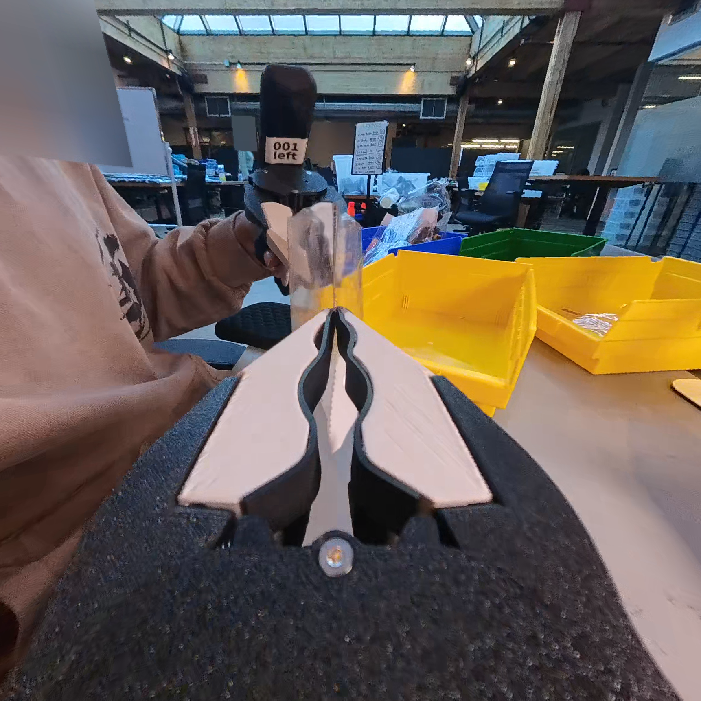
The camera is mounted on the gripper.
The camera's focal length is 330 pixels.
Weighing the point at (664, 588) against the point at (324, 342) for camera distance, the nearer is the point at (324, 342).
As for the point at (206, 281) and the point at (561, 34), the farther away is the point at (561, 34).
The point at (269, 482) lies at roughly 6.6 cm from the camera.
The depth at the point at (649, 537) is 23.2 cm.
The depth at the point at (240, 453) is 7.2 cm.
A string stretched from the point at (324, 342) to the point at (240, 453) would measure 5.0 cm.
